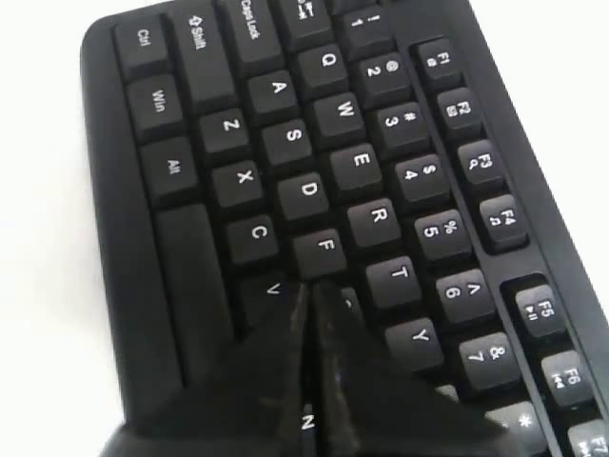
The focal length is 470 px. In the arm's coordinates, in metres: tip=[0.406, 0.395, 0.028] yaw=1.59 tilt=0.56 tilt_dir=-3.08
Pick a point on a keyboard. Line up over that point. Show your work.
Keyboard: at (286, 143)
Going straight down, the gripper lands at: (309, 336)
Offset right in the picture: about -0.008 m
Offset up in the picture: about 0.060 m
Picture right, in the arm's axes = (cos(yaw), sin(yaw)) = (cos(1.59), sin(1.59)) = (-0.019, 1.000)
Picture up, in the arm's axes = (-sin(yaw), cos(yaw)) = (-1.000, -0.019)
Move = offset right * picture right + offset up * picture up = -0.008 * (-0.019, 1.000) + 0.060 * (-1.000, -0.019) = (-0.060, -0.009) m
Goal = tip + move = (0.406, 0.395) + (-0.060, -0.009) = (0.346, 0.386) m
Distance to move = sqrt((-0.060)^2 + (-0.009)^2) = 0.061 m
Lined up to begin with (within 0.02 m)? 0.061 >= 0.02, so no
